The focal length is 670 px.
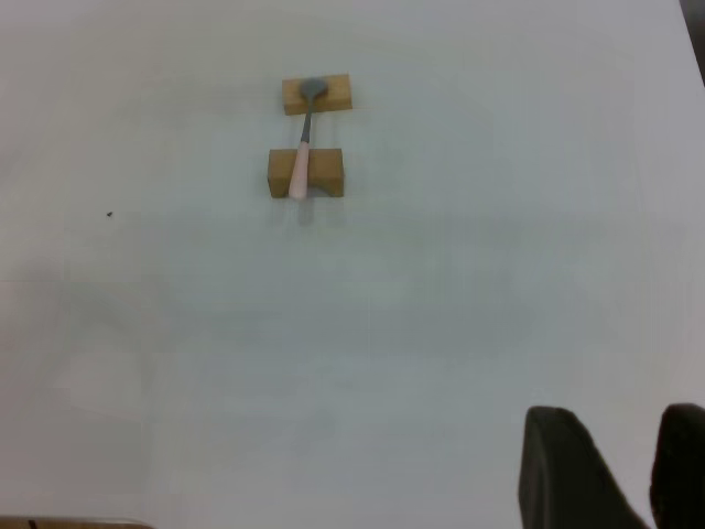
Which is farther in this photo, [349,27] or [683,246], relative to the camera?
[349,27]

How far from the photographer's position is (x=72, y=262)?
51.9cm

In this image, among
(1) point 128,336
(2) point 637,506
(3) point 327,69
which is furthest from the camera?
(3) point 327,69

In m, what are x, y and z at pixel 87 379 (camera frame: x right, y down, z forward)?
(-0.183, 0.077, 0.476)

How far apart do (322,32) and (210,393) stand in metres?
0.358

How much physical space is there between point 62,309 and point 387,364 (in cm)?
24.4

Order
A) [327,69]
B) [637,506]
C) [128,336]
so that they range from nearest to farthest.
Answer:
[637,506] → [128,336] → [327,69]

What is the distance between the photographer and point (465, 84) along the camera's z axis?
601 mm

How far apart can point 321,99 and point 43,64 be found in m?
0.259

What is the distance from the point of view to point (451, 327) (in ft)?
1.612

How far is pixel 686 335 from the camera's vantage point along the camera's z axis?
487mm

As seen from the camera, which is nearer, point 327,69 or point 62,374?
point 62,374

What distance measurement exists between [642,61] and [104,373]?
20.82 inches

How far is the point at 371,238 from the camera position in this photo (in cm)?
52.8

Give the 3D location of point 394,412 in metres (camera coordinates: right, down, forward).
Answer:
(0.033, 0.098, 0.462)

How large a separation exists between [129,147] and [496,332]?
339 mm

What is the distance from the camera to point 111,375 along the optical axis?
18.78 inches

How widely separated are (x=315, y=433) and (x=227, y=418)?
0.062m

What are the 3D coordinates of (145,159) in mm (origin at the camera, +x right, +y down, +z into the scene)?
(-169, -93, 565)

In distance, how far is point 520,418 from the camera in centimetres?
46.0

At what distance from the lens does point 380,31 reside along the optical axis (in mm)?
632

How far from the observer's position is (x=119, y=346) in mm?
487

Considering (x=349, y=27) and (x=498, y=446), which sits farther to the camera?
(x=349, y=27)
